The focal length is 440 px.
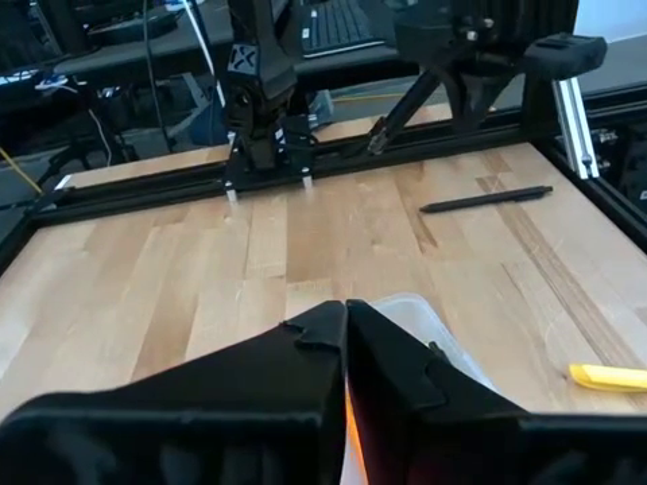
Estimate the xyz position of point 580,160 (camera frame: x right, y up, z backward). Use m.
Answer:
(0.293, 0.093, -0.520)

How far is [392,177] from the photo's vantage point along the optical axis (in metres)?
0.583

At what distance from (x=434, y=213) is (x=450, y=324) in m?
0.166

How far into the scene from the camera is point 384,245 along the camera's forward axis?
47.2 centimetres

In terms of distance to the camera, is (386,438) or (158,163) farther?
(158,163)

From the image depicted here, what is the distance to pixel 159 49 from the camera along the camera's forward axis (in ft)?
2.740

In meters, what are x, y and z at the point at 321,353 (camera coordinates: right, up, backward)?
(0.000, -0.019, -0.073)

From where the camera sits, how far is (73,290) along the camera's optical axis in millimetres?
490

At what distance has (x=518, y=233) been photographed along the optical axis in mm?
457

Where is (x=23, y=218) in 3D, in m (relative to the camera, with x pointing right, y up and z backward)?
(-0.450, 0.036, -0.619)

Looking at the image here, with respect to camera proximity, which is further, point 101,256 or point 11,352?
point 101,256

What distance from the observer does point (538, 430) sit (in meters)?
0.039

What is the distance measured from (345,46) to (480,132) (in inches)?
14.44

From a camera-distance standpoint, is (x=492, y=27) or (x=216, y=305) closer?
(x=492, y=27)

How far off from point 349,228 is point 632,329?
0.901 feet

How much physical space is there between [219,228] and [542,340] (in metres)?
0.375

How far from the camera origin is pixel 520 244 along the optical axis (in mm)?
443

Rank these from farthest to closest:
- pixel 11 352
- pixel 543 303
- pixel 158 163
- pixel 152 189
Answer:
pixel 158 163 → pixel 152 189 → pixel 11 352 → pixel 543 303

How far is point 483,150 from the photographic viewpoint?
0.605 meters

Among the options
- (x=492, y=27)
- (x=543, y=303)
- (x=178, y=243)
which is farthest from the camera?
(x=178, y=243)

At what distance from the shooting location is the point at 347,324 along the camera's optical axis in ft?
0.300

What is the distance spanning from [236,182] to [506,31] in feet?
1.206
